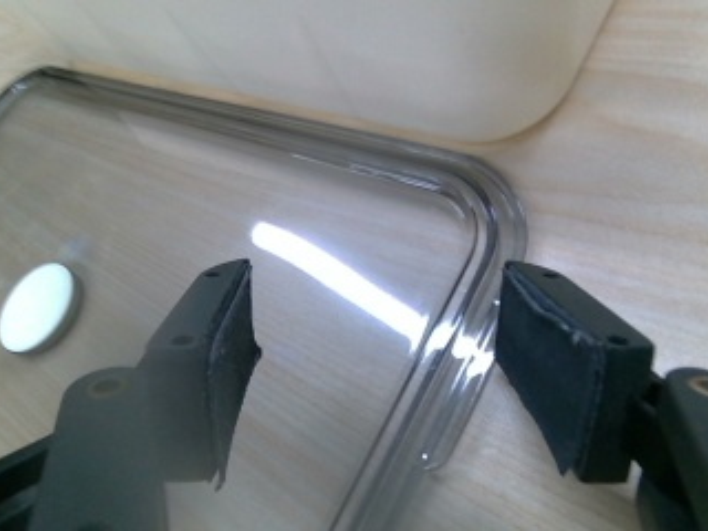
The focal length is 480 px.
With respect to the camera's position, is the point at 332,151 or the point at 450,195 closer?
the point at 450,195

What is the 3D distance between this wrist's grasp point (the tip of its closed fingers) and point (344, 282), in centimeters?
2.8

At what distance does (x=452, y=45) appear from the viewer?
0.361ft

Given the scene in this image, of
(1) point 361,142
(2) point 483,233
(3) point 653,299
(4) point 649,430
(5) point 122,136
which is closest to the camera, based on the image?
(4) point 649,430

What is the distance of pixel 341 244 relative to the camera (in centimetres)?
14.5

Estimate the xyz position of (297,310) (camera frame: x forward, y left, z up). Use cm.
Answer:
(14.0, 1.7, -1.3)

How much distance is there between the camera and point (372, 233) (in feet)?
0.47

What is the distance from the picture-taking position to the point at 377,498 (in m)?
0.11

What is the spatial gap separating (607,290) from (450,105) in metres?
0.06

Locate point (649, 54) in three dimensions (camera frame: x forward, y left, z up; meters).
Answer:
(0.137, -0.082, 0.059)

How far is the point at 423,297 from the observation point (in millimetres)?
129

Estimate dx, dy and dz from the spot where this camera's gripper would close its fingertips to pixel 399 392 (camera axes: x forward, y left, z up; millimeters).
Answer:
(7, -7, -25)

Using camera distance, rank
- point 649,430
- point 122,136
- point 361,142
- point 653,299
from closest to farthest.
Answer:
point 649,430
point 653,299
point 361,142
point 122,136

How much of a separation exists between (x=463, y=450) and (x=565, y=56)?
0.10 m

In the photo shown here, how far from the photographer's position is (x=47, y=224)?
0.20 meters

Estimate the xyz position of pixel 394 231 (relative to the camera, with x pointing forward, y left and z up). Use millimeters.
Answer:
(140, -12, 10)

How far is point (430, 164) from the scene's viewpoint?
0.15 metres

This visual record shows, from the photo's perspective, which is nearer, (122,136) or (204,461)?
(204,461)

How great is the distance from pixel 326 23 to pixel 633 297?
0.10 meters

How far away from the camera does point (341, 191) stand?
6.04 inches

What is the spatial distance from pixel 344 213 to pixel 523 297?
0.08m

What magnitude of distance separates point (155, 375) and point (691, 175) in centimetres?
12.6

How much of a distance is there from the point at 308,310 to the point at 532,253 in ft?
0.20

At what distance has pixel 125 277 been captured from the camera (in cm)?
17.3

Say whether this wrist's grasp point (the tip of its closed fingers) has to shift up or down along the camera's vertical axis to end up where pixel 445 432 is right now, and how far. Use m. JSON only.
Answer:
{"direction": "down", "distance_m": 0.032}

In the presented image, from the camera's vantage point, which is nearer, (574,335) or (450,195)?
(574,335)

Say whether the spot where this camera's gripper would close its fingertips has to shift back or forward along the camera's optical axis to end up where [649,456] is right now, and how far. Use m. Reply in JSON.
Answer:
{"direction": "back", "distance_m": 0.048}
